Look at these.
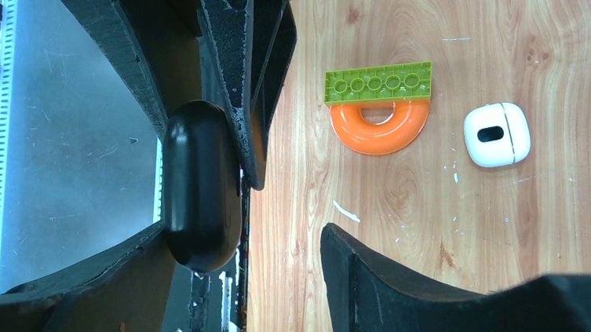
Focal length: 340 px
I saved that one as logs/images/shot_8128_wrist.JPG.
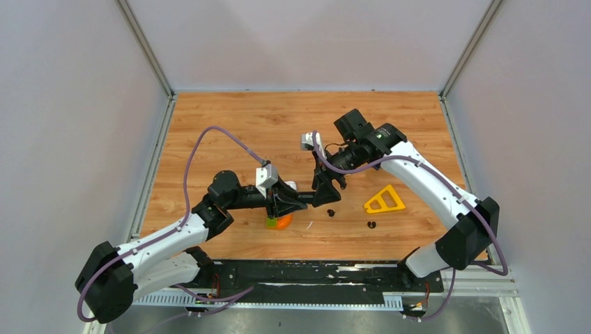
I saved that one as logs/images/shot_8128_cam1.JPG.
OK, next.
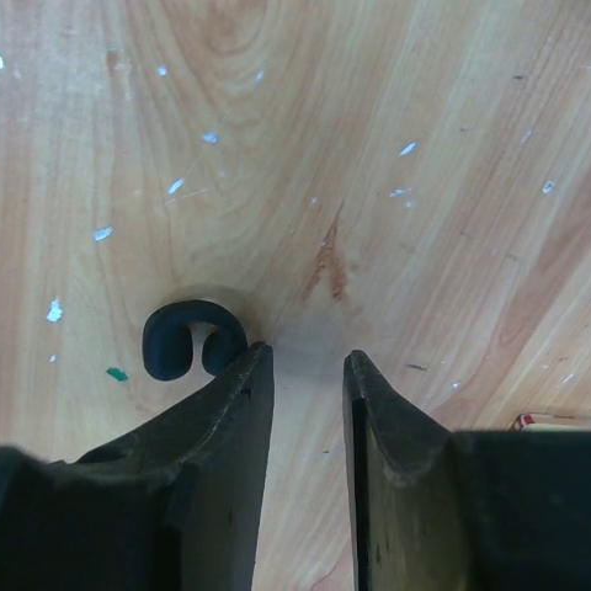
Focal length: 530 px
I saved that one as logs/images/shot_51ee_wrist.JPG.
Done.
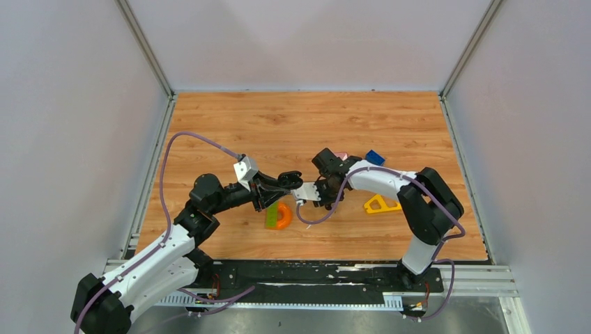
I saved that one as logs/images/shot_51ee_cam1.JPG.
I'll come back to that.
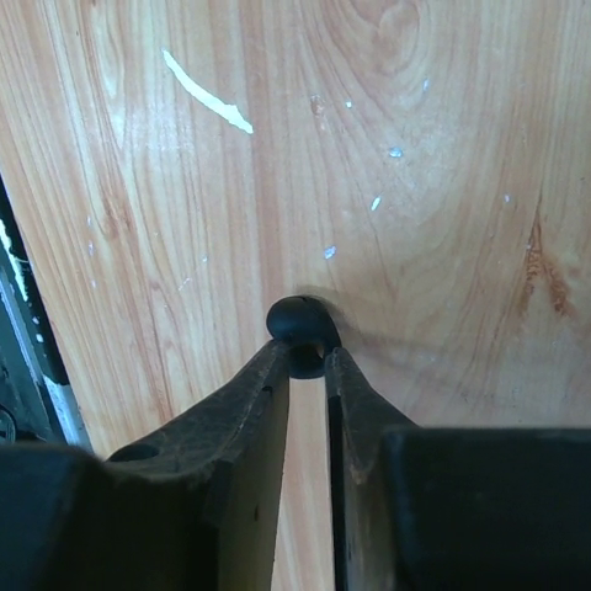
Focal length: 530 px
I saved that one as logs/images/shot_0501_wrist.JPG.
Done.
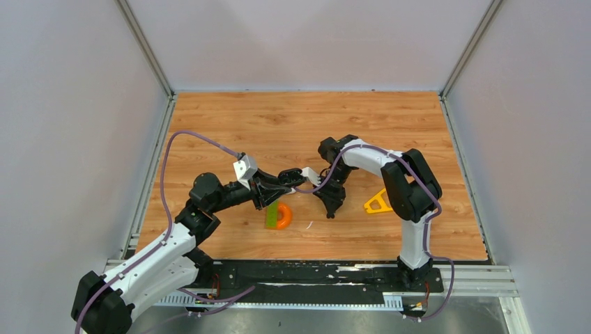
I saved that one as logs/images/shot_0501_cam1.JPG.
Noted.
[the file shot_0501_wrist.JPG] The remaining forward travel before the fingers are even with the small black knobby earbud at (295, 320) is 1.1 centimetres.
